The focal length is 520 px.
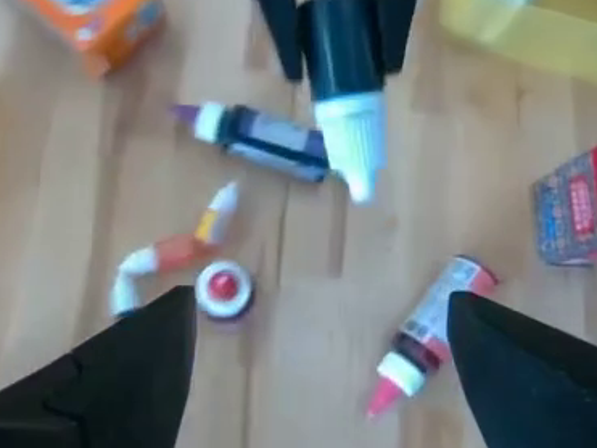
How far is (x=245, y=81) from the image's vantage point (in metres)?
0.40

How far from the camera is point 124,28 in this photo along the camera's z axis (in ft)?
1.18

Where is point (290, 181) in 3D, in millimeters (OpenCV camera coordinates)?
(-6, -31, 380)

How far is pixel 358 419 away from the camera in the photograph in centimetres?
34.7

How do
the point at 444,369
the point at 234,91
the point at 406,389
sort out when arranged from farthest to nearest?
the point at 234,91 → the point at 444,369 → the point at 406,389

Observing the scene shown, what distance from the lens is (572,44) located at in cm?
38.9

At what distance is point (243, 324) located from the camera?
352 millimetres

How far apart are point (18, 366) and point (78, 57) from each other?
225mm

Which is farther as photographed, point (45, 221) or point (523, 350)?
point (45, 221)

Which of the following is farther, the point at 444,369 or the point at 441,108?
the point at 441,108

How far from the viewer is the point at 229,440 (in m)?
0.33

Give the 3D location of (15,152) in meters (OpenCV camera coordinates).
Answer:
(-0.202, -0.051, 0.361)

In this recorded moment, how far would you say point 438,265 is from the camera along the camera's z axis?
0.38m

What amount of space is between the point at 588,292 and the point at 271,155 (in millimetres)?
251

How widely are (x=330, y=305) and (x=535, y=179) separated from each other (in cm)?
18.6

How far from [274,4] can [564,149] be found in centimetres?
36.5

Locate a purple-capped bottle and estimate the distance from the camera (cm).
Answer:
(259, 141), 35.1 cm

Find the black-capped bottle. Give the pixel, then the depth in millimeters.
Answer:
(345, 108), 121 millimeters

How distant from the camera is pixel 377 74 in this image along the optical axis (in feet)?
0.40
